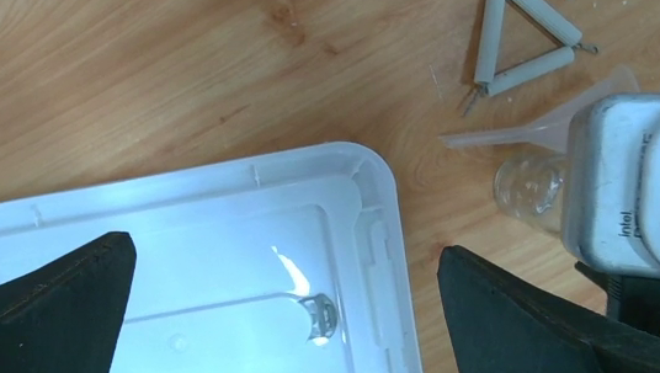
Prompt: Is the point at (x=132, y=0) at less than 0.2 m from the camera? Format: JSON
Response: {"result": false}

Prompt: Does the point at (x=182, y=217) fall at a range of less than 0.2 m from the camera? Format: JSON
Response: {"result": false}

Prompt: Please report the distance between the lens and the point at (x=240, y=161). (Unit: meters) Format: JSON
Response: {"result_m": 0.313}

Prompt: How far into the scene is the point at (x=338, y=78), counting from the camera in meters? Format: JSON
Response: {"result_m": 0.319}

